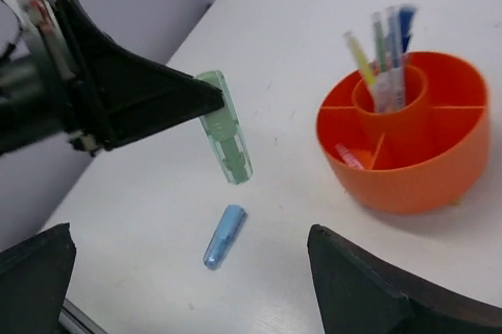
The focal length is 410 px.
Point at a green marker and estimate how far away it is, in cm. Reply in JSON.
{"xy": [220, 123], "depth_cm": 29.2}
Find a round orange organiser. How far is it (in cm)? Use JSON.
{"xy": [431, 142], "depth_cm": 37.1}
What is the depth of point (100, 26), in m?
0.806
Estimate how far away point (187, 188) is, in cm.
60.6
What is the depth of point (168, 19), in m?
0.915
